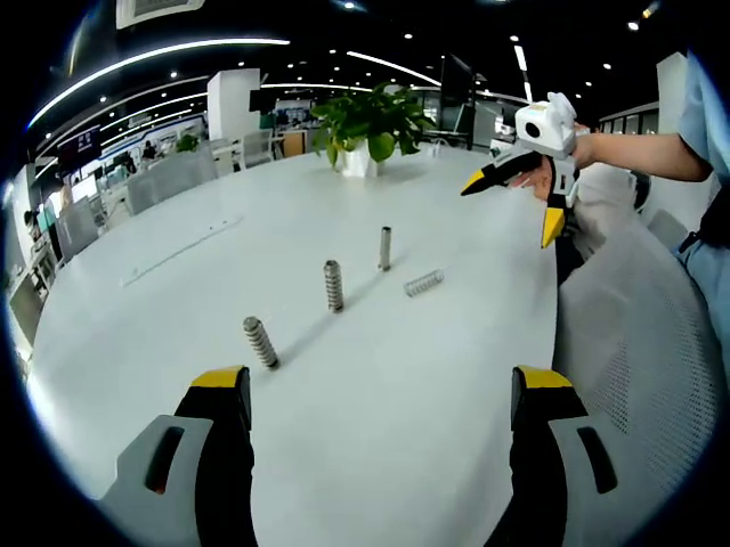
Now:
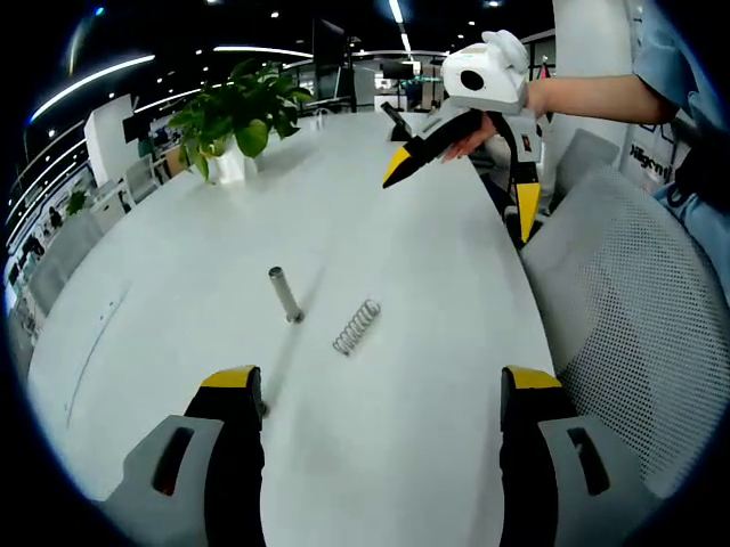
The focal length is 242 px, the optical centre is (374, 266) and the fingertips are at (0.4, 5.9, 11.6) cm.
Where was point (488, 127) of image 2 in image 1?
[547, 167]
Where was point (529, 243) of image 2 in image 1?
[570, 279]
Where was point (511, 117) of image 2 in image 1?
[558, 161]
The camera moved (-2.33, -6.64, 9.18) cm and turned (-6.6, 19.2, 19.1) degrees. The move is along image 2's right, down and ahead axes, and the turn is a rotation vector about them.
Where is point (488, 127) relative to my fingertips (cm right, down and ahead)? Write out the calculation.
In image 1: (547, 167)
Lens distortion: too large to triangulate
Depth ≈ 21.6 cm
Right of the camera ≈ 12.7 cm
Down from the camera ≈ -15.6 cm
Offset = (right, down, depth) − fingertips = (12.7, -15.6, 21.6) − (0.4, 5.9, 11.6) = (12.3, -21.5, 10.0) cm
Would the fingertips close on that exact spot? no
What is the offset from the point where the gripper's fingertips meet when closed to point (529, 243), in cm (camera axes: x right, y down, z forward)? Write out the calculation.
In image 1: (570, 279)
Lens distortion: too large to triangulate
Depth ≈ 25.6 cm
Right of the camera ≈ 19.3 cm
Down from the camera ≈ -2.9 cm
Offset = (right, down, depth) − fingertips = (19.3, -2.9, 25.6) − (0.4, 5.9, 11.6) = (18.9, -8.8, 14.0) cm
Would the fingertips close on that exact spot? no
